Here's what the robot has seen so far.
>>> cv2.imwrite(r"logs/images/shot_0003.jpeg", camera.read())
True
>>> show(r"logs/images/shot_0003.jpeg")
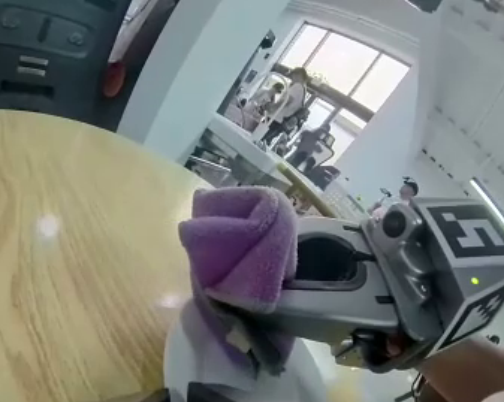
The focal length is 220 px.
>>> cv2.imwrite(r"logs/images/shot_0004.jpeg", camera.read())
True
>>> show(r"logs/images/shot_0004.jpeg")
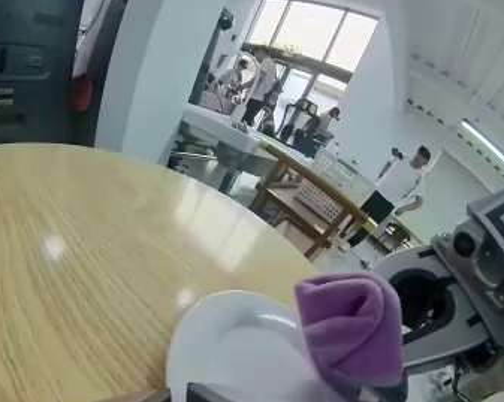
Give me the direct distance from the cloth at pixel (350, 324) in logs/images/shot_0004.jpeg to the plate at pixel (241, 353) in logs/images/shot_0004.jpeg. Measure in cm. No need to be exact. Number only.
7
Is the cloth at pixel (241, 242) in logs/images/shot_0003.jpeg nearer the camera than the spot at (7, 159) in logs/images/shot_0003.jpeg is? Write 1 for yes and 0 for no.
1
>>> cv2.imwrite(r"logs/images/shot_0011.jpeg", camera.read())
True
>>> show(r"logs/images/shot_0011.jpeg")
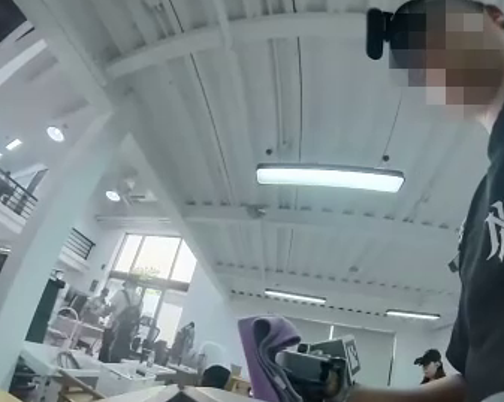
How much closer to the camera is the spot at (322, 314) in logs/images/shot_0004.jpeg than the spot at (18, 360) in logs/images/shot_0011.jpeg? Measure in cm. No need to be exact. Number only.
44
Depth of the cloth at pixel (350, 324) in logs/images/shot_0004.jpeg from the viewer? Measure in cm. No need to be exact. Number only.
11
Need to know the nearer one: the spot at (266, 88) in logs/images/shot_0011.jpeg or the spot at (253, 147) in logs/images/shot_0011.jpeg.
spot at (266, 88) in logs/images/shot_0011.jpeg
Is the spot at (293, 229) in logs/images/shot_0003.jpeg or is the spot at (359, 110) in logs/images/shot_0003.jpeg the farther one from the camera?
spot at (359, 110) in logs/images/shot_0003.jpeg
